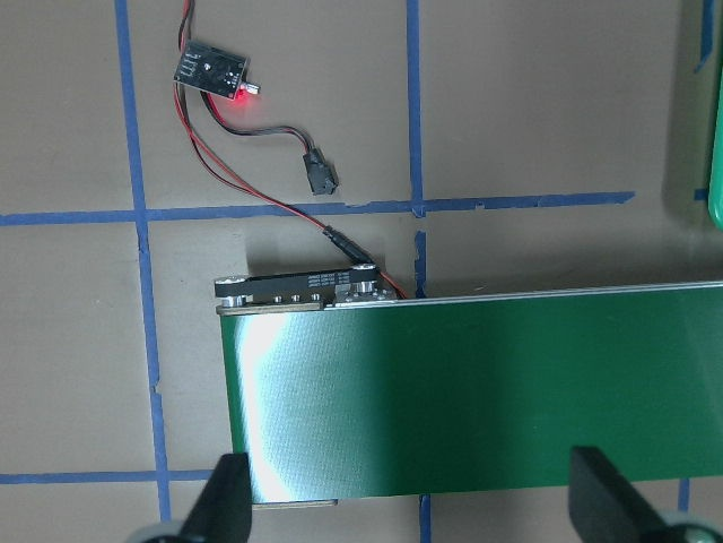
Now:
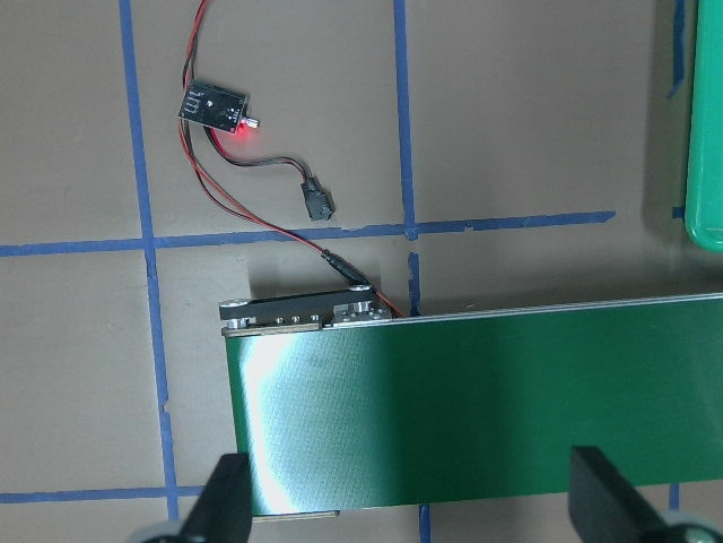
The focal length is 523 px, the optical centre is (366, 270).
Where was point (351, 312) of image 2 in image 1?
[354, 292]
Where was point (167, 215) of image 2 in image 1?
[161, 186]
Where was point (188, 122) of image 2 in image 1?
[183, 87]
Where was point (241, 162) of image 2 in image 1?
[240, 130]
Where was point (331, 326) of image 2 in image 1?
[333, 306]
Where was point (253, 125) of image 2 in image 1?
[253, 91]
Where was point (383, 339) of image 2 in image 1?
[384, 322]
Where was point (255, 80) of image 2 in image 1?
[256, 43]
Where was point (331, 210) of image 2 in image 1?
[334, 184]
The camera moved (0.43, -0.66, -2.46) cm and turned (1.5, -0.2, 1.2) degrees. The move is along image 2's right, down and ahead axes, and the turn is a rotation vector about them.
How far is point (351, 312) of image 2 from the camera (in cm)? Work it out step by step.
Same point in image 1: (354, 292)
Lens distortion: small
Without the rotation = (354, 292) rotated by (-1.5, 0.2, -1.2) degrees = (356, 306)
Parallax in y = 306 − 312 = -6 px, too small to triangulate
Depth by eye ≈ 44.7 cm
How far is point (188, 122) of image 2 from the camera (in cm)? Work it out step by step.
Same point in image 1: (183, 87)
Lens distortion: small
Without the rotation = (183, 87) rotated by (-1.5, 0.2, -1.2) degrees = (183, 106)
Parallax in y = 106 − 122 = -16 px
Pixels from centre = 106 − 270 = -164 px
Depth = (focal length × move down − pixels from centre × move ahead) ÷ parallax = (523 × (-0.66) − (-164) × (-2.46)) ÷ (-16) = (-345.18 − 403.44) ÷ (-16) = -748.62 ÷ (-16) = 46.8 cm
